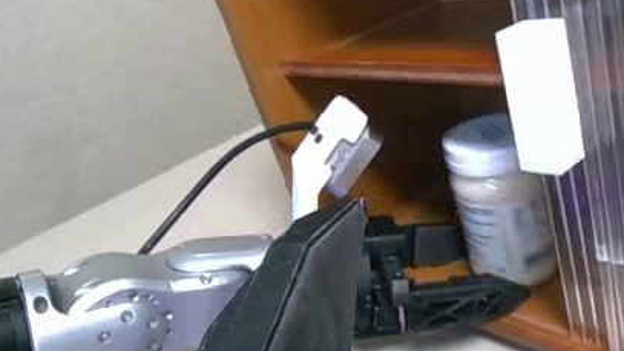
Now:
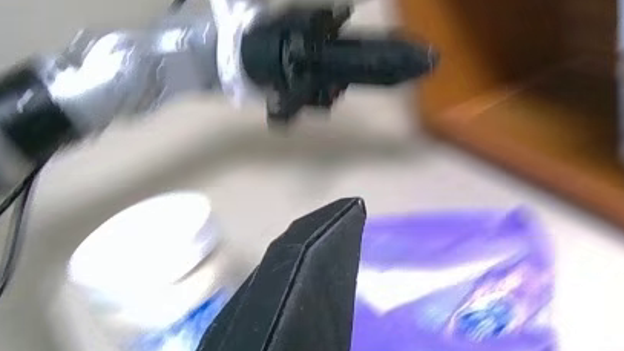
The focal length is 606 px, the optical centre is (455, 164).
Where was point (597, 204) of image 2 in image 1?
[518, 334]
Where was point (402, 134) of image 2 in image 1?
hidden
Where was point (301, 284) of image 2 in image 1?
on the gripper
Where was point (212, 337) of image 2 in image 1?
on the gripper
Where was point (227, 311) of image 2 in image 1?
on the gripper
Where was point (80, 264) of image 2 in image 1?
out of view
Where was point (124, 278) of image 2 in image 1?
out of view
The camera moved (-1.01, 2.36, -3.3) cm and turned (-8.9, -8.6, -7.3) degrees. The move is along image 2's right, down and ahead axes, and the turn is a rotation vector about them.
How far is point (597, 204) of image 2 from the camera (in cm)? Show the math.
Same point in image 1: (518, 334)
Lens distortion: small
Corrected for the turn = (518, 334) rotated by (8.9, 8.6, 7.3) degrees = (592, 251)
Parallax in y = 251 − 204 = 47 px
Pixels from centre = 251 − 164 = 87 px
Depth = (focal length × move down − pixels from centre × move ahead) ÷ parallax = (606 × 2.36 − 87 × (-3.3)) ÷ 47 = (1430.16 − (-287.1)) ÷ 47 = 1717.26 ÷ 47 = 36.5 cm
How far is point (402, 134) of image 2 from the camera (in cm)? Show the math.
Same point in image 1: hidden, so can't triangulate
Estimated depth ≈ 50.5 cm
